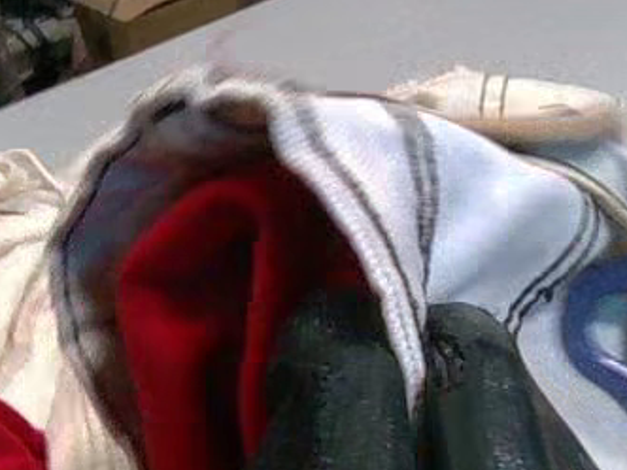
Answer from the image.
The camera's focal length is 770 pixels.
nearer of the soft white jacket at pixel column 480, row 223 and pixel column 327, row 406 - pixel column 327, row 406
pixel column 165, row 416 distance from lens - 10 centimetres
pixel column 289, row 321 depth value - 8 centimetres
